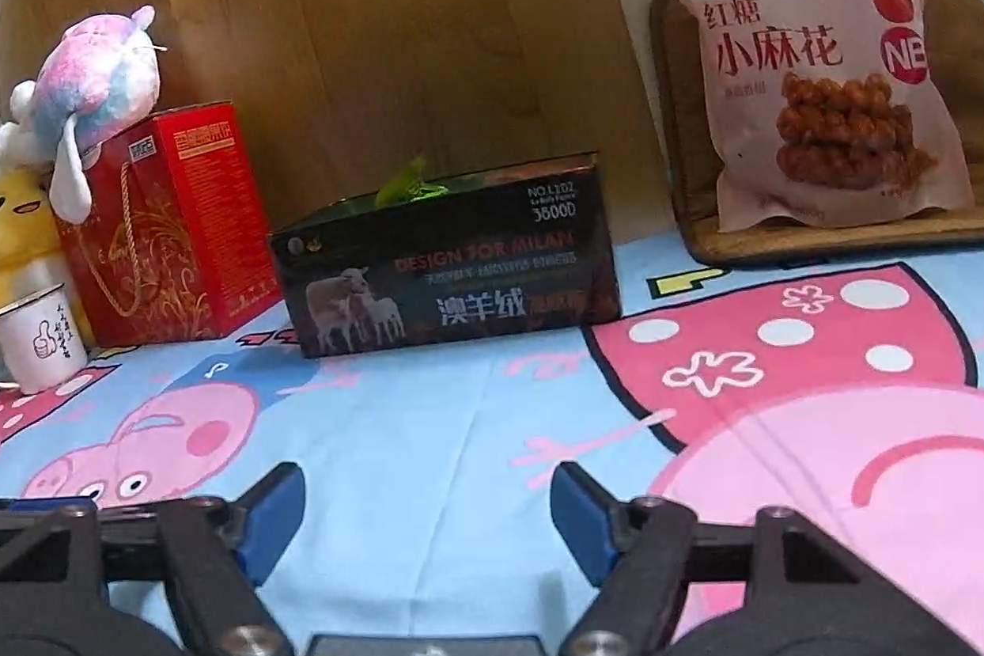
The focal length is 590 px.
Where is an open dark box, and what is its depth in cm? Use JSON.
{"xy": [447, 269], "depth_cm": 32.3}
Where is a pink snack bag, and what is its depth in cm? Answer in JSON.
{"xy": [826, 63], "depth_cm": 30.0}
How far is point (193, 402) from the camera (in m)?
0.351
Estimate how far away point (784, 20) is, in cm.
31.0
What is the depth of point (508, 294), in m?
0.319
